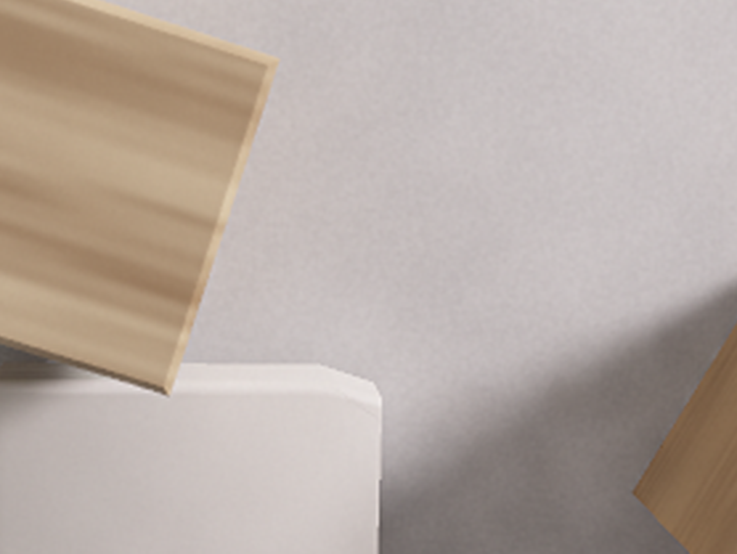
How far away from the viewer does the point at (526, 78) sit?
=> 6.8 inches
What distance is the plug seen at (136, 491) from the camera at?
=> 6.4 inches
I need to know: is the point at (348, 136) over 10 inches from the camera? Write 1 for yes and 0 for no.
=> 0
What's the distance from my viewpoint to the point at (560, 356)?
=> 7.0 inches
